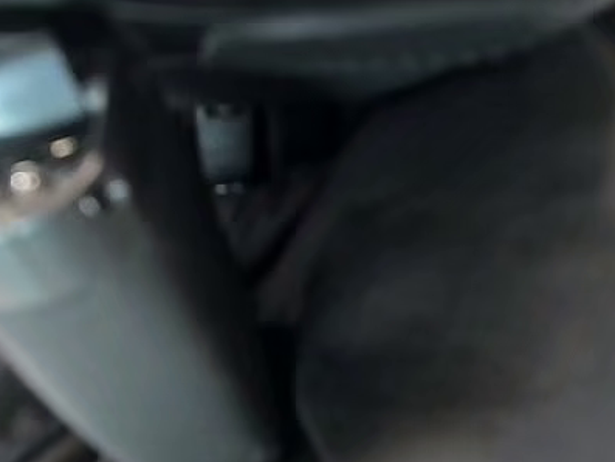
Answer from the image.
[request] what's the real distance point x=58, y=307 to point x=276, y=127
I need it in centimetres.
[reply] 7.0 cm.
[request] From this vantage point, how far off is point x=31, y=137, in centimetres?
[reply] 6.9 cm.
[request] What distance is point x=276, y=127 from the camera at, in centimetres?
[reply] 12.3 cm.
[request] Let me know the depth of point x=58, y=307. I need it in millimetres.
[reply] 74 mm.
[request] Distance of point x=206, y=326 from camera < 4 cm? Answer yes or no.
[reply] No.
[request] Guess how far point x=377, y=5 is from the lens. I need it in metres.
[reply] 0.073 m.
